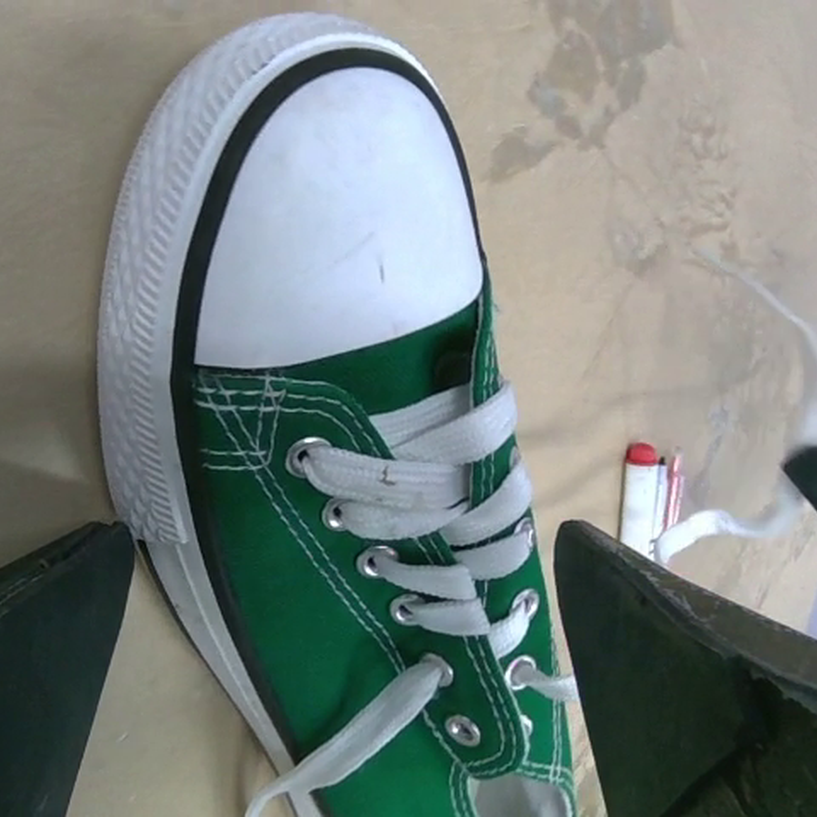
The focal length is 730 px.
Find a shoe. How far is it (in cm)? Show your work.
Pixel: (320, 480)
Opposite edges: (109, 480), (512, 397)
Apparent size = √((512 − 109)² + (480 − 397)²) = 411 px
Physical size ≈ 8.4 cm
Distance = focal length × physical size / apparent size = 730 × 8.4 / 411 = 14.9 cm
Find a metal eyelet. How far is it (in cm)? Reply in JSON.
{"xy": [465, 732], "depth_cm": 17.5}
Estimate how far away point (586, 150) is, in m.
0.243
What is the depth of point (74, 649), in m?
0.118
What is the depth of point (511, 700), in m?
0.171
